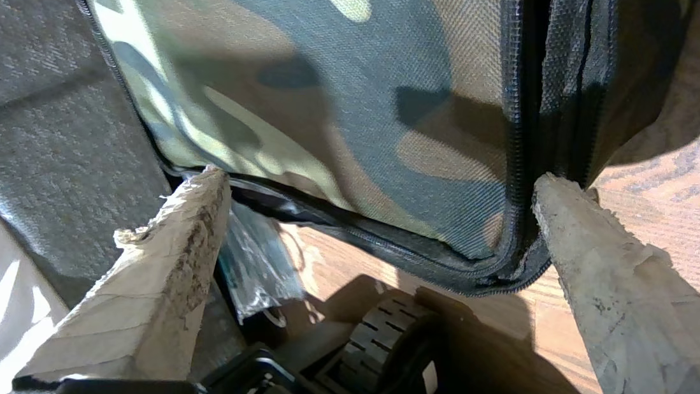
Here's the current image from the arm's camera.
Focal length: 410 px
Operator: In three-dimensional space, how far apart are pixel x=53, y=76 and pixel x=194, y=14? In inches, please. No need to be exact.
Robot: It's about 17 inches.
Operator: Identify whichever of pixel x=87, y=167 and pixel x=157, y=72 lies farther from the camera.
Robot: Pixel x=87, y=167 lies farther out.
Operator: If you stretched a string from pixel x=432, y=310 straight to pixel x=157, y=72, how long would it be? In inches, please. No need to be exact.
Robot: Around 14 inches, point to point.
